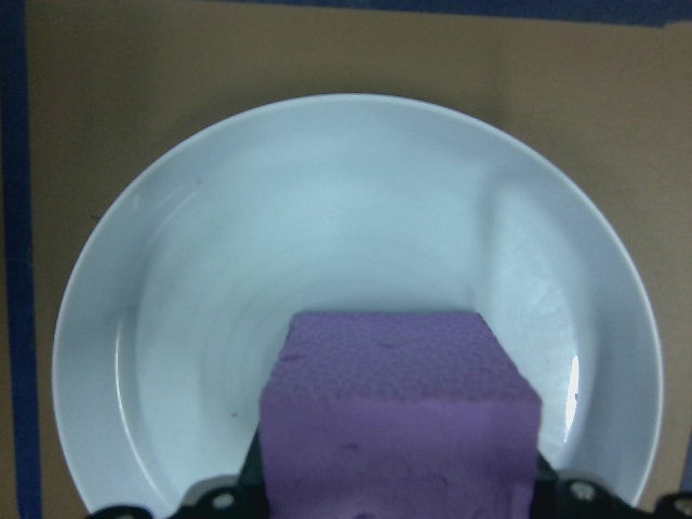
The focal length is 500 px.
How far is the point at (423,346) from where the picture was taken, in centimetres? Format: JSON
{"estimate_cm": 14.2}
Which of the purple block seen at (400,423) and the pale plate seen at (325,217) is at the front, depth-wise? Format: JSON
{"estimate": "purple block"}
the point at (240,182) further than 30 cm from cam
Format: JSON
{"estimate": false}
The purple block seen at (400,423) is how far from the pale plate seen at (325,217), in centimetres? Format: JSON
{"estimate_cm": 7.4}
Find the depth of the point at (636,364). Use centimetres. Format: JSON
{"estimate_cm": 15.6}
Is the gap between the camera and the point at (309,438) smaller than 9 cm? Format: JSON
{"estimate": false}
